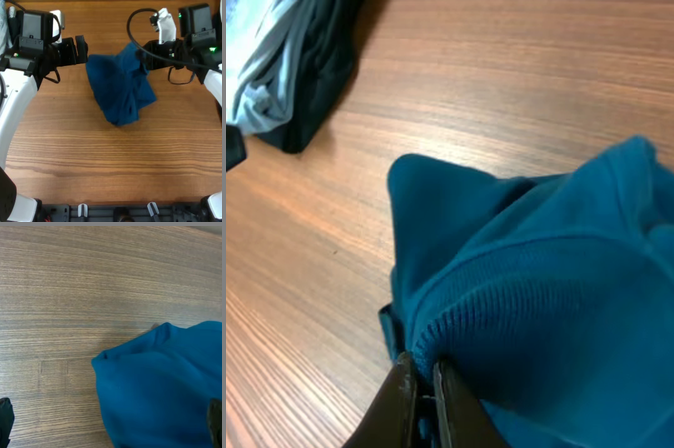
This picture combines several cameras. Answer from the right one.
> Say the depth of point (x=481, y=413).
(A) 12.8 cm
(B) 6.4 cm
B
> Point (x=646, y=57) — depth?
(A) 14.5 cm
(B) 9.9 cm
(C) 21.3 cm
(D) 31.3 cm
D
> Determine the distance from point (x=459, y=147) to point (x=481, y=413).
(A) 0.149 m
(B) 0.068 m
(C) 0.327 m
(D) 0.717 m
C
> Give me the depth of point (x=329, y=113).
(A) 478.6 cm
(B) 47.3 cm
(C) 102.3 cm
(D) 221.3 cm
B
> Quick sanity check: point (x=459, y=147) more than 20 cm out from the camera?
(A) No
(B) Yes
B
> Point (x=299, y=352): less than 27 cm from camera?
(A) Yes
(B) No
B
